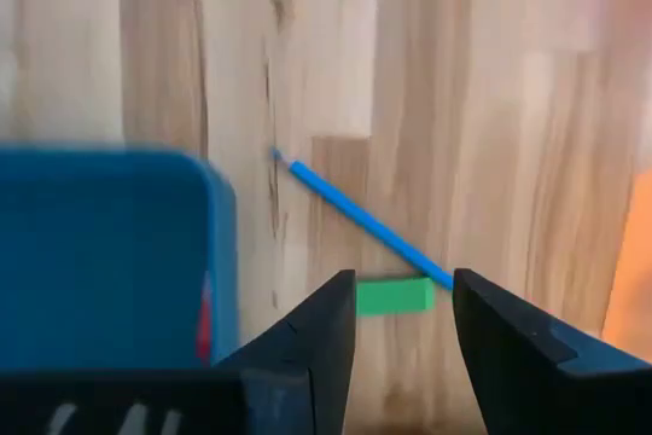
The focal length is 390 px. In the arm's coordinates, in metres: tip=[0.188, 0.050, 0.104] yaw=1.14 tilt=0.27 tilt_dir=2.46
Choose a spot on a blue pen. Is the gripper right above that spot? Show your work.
Blue pen: pixel (365, 224)
Where the gripper would land: (377, 230)
Error right in the picture ≈ -0.007 m
Error up in the picture ≈ 0.003 m
Picture right, in the arm's axes = (cos(yaw), sin(yaw)) = (cos(1.14), sin(1.14)) = (0.418, 0.909)
Picture up, in the arm's axes = (-sin(yaw), cos(yaw)) = (-0.909, 0.418)
Move = error right × picture right + error up × picture up = -0.007 × (0.418, 0.909) + 0.003 × (-0.909, 0.418) = (-0.006, -0.005) m
Goal = tip + move = (0.188, 0.050) + (-0.006, -0.005) = (0.182, 0.045) m
Distance to move = √((-0.006)² + (-0.005)²) = 0.008 m
Lined up (within 0.02 m)? 0.008 < 0.02, so yes
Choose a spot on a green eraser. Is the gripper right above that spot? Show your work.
Green eraser: pixel (395, 295)
Where the gripper would land: (377, 230)
Error right in the picture ≈ 0.011 m
Error up in the picture ≈ -0.039 m
Picture right, in the arm's axes = (cos(yaw), sin(yaw)) = (cos(1.14), sin(1.14)) = (0.418, 0.909)
Picture up, in the arm's axes = (-sin(yaw), cos(yaw)) = (-0.909, 0.418)
Move = error right × picture right + error up × picture up = 0.011 × (0.418, 0.909) + (-0.039) × (-0.909, 0.418) = (0.040, -0.006) m
Goal = tip + move = (0.188, 0.050) + (0.040, -0.006) = (0.228, 0.044) m
Distance to move = √(0.040² + (-0.006)²) = 0.040 m
Lined up (within 0.02 m)? 0.040 ≥ 0.02, so no
